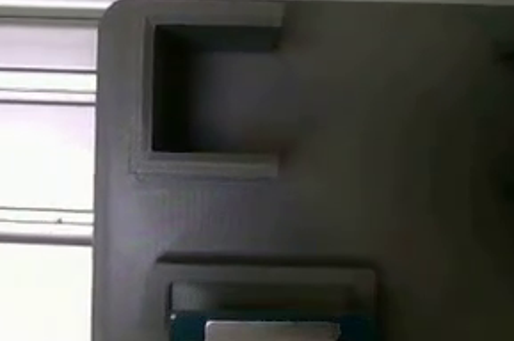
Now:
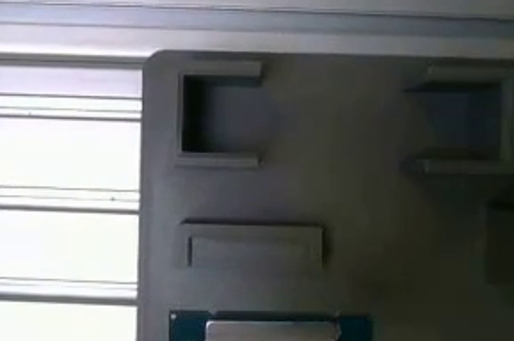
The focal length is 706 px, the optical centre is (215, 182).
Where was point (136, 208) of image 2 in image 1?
[88, 236]
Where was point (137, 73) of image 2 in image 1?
[91, 33]
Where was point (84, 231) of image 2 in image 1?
[13, 271]
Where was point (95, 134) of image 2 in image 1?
[29, 125]
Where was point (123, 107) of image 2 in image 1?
[70, 85]
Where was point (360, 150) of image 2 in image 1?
[430, 149]
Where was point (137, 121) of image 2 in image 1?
[91, 106]
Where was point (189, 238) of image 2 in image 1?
[169, 286]
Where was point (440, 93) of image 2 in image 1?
out of view
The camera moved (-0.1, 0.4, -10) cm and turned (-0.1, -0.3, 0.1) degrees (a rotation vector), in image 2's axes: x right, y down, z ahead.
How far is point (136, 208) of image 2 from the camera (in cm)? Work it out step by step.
Match in image 1: (88, 236)
Lens distortion: small
With the camera's turn undone = (88, 236) rotated by (0.1, 0.3, -0.1) degrees = (92, 235)
Disparity in x = 92 - 136 = -44 px
Pixels from centre = 92 - 215 = -123 px
Depth = (focal length × move right - pixels from centre × move ahead) / disparity = (706 × (-0.1) - (-123) × (-10)) / (-44) = (-70.6 - 1230) / (-44) = -1300.6 / (-44) = 29.6 cm
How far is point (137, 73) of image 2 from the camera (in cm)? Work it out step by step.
Match in image 1: (91, 33)
Lens distortion: small
With the camera's turn undone = (91, 33) rotated by (0.1, 0.3, -0.1) degrees = (95, 32)
Disparity in x = 95 - 137 = -42 px
Pixels from centre = 95 - 215 = -120 px
Depth = (focal length × move right - pixels from centre × move ahead) / disparity = (706 × (-0.1) - (-120) × (-10)) / (-42) = (-70.6 - 1200) / (-42) = -1270.6 / (-42) = 30.3 cm
